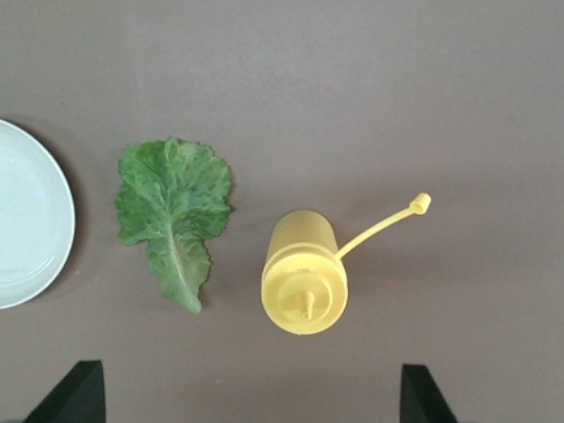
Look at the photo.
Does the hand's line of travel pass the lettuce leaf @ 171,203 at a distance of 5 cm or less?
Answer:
no
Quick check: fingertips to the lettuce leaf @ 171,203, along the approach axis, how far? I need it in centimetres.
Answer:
approximately 33.9 cm
